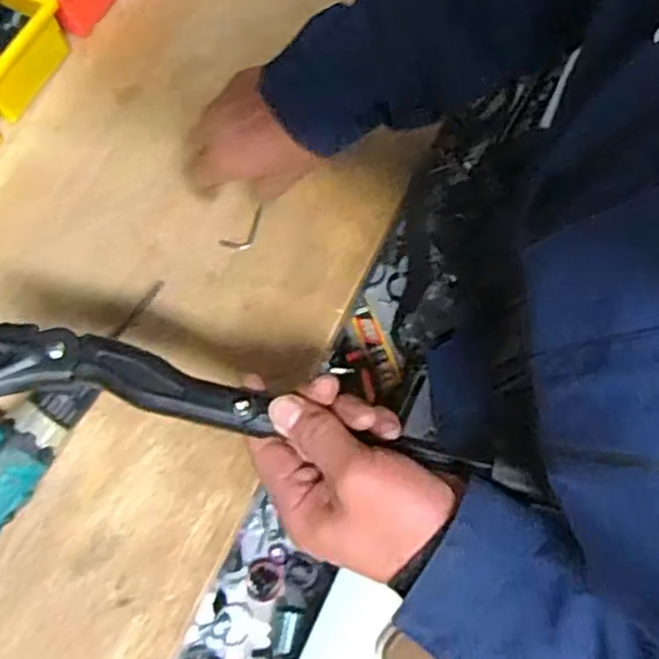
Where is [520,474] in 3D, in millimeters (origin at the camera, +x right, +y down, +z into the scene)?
(107, 77, 428)

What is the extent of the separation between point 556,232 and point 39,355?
0.971 ft

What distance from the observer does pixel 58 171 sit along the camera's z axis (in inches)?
25.09

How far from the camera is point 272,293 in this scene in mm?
611

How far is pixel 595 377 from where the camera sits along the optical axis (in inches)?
11.77

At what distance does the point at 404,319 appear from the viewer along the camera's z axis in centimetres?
75.5

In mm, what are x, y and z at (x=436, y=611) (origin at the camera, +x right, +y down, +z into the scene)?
(51, 127, 369)

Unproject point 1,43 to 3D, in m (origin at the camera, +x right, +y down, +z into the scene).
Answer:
(-0.274, -0.241, 0.599)

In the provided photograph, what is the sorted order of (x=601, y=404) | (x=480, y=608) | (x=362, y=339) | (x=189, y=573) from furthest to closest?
(x=362, y=339)
(x=189, y=573)
(x=480, y=608)
(x=601, y=404)

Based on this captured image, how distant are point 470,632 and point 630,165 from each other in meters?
0.23

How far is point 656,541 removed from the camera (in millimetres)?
280

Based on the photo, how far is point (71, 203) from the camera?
0.63 m

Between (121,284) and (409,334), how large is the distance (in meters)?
0.29

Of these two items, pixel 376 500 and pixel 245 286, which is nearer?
pixel 376 500

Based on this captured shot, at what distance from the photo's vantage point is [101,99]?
0.65 meters

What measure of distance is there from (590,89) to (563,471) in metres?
0.17

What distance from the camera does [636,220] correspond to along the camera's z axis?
275 millimetres

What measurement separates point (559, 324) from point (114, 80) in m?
0.49

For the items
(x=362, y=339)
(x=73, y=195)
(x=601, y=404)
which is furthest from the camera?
(x=362, y=339)

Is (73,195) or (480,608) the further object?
(73,195)

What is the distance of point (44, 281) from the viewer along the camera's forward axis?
0.61 meters

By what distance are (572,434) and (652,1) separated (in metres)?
0.18

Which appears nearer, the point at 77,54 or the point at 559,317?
the point at 559,317
